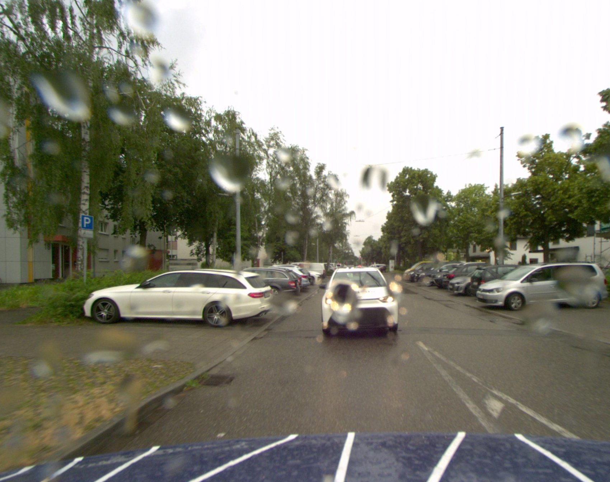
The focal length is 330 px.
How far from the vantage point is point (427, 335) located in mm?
7067

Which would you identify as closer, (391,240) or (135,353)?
(135,353)

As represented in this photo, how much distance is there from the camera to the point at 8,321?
32.8 ft

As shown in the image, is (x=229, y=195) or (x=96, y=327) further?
(x=229, y=195)

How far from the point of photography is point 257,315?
28.2 ft

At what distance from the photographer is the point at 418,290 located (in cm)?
1987

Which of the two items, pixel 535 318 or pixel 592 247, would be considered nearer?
pixel 535 318

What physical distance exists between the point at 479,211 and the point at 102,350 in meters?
36.4

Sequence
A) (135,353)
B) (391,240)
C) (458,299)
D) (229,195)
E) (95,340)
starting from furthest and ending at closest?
(391,240) → (229,195) → (458,299) → (95,340) → (135,353)

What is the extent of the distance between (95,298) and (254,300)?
4.13 metres

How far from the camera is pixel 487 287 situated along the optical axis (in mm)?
11124

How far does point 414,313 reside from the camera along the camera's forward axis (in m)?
10.6

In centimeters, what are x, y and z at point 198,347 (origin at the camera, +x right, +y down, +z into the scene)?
(-216, 225, 708)

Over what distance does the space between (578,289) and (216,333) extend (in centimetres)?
1166

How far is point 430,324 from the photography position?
28.1 ft

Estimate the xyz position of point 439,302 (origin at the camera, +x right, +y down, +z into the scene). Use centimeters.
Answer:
(621, 280, 1399)

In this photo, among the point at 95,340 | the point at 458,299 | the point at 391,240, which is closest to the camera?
the point at 95,340

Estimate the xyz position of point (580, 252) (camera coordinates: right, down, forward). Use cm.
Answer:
(2943, 110, 3089)

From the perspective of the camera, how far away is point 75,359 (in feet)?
20.5

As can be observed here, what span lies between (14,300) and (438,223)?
3526 cm

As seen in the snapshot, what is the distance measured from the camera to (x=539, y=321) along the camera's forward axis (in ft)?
28.6

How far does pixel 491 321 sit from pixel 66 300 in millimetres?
11842

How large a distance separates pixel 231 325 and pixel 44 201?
27.9ft
